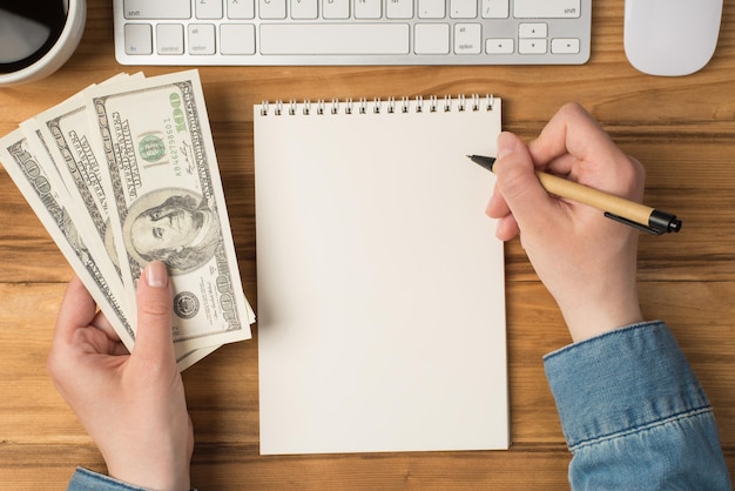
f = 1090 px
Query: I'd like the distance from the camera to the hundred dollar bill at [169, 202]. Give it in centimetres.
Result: 64.5
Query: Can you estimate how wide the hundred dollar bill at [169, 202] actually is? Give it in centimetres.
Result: 7.1
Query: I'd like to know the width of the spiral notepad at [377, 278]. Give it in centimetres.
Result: 14.5
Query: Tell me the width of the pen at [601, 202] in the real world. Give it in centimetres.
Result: 0.9
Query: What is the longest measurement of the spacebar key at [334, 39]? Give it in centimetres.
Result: 8.8
